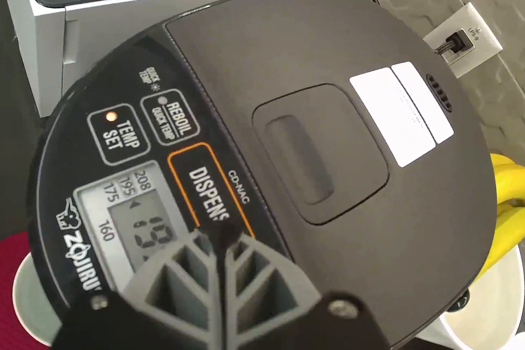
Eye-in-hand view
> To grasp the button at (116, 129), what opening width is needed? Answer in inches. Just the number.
0.7
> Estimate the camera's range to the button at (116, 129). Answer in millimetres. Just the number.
132
